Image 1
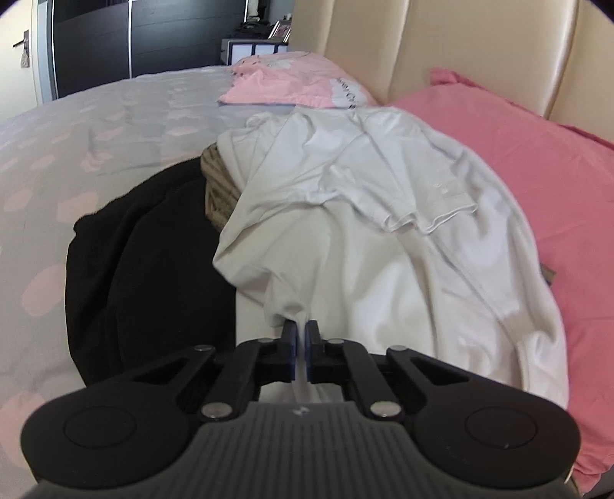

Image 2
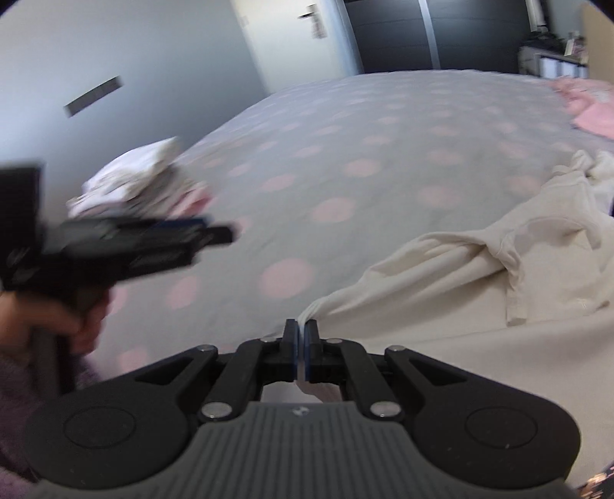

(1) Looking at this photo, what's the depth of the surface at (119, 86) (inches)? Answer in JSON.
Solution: {"estimate_in": 53.3}
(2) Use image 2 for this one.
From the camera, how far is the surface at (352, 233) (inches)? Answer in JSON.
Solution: {"estimate_in": 16.5}
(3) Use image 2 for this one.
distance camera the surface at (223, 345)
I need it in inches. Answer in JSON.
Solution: {"estimate_in": 13.3}
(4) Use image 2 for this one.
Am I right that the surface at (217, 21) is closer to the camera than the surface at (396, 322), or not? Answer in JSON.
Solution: {"estimate": false}
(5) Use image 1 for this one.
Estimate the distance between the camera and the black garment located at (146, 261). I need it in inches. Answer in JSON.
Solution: {"estimate_in": 8.7}
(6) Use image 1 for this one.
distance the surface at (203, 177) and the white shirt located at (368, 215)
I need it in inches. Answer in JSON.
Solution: {"estimate_in": 8.0}
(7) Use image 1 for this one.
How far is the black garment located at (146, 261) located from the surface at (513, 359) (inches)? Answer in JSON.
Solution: {"estimate_in": 12.0}
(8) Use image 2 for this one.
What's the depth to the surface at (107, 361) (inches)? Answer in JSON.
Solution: {"estimate_in": 14.8}
